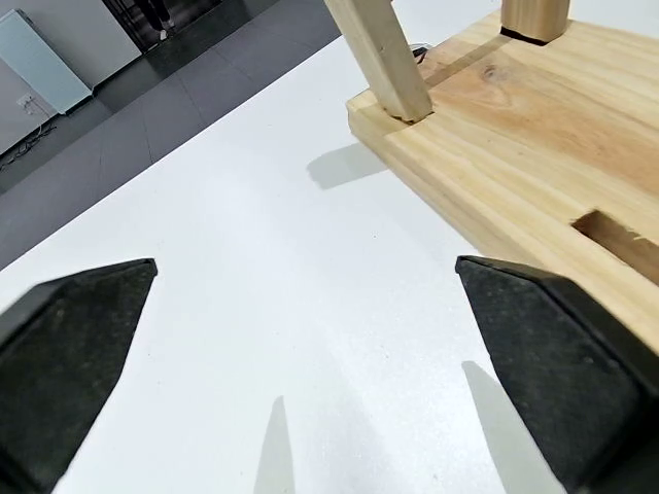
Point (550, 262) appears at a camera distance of 12.4 cm.
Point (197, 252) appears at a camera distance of 27.0 cm.
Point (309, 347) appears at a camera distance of 16.9 cm.
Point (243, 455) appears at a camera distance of 14.8 cm.
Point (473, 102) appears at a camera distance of 19.7 cm.
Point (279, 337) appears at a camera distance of 18.1 cm.
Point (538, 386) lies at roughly 6.4 cm from the camera.
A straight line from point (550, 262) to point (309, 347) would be 11.8 cm long.
